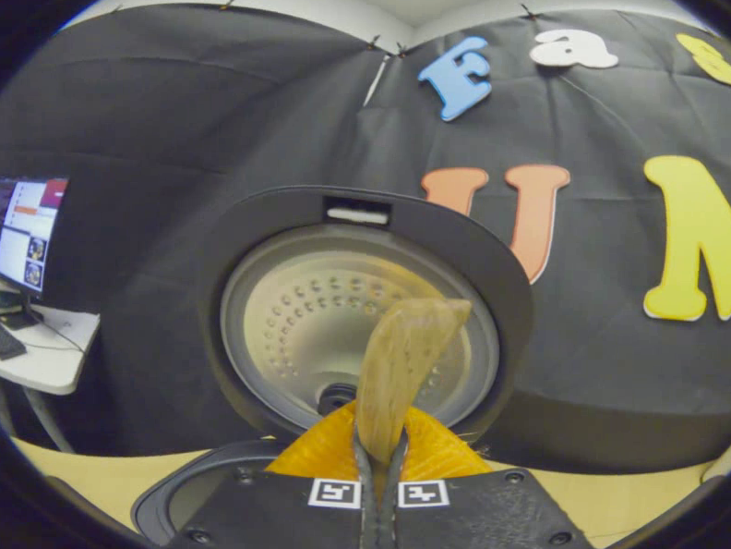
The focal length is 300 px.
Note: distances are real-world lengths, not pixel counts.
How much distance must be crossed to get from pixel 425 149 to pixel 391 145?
12.6cm

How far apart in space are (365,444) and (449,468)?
0.032 m

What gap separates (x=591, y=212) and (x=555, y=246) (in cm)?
10.2

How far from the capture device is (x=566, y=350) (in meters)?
0.404

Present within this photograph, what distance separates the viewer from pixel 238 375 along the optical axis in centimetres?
18.7

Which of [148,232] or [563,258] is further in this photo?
[148,232]

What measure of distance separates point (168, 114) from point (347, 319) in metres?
1.089

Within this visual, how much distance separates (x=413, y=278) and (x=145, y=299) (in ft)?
3.036

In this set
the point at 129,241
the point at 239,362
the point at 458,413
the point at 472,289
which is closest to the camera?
the point at 472,289

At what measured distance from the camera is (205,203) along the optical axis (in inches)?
30.99

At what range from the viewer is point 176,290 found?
79.9 centimetres

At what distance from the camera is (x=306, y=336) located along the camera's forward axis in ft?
0.556

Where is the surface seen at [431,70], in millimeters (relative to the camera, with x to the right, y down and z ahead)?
(210, -779, 787)

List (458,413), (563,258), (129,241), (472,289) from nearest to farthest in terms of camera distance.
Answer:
1. (472,289)
2. (458,413)
3. (563,258)
4. (129,241)

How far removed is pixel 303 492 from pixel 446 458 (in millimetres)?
51

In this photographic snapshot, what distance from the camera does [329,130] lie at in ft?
2.860

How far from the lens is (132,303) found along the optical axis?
0.720 metres

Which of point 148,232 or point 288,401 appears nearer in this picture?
point 288,401

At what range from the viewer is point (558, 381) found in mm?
399

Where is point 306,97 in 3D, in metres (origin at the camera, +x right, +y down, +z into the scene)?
(-0.198, -0.668, 0.839)

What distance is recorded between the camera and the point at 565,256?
44.1 centimetres

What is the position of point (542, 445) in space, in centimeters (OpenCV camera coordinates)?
(31.5, 34.0, 39.1)

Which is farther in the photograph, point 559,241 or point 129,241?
point 129,241
